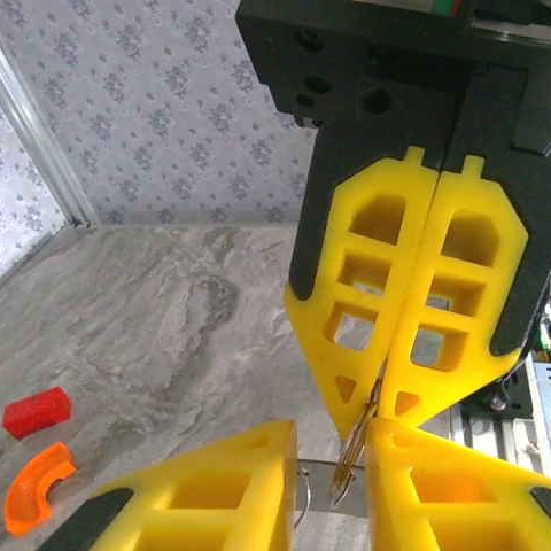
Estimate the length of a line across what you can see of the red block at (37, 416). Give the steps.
Physical size ≈ 3.9 cm
Opposite edges: (30, 397), (43, 428)
Apparent size = √((43 - 30)² + (428 - 397)²) = 34 px
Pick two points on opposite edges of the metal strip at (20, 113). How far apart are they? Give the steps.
Physical size ≈ 5.5 cm
Opposite edges: (9, 120), (37, 104)
Apparent size = √((37 - 9)² + (120 - 104)²) = 32 px
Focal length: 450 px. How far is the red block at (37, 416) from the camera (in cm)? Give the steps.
Depth = focal length · physical size / apparent size = 450 · 3.9 / 34 = 51.6 cm
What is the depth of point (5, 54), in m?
0.739
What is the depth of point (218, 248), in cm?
74.1
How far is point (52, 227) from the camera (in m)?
0.881
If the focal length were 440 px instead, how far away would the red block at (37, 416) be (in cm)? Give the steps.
Depth = focal length · physical size / apparent size = 440 · 3.9 / 34 = 50.5 cm
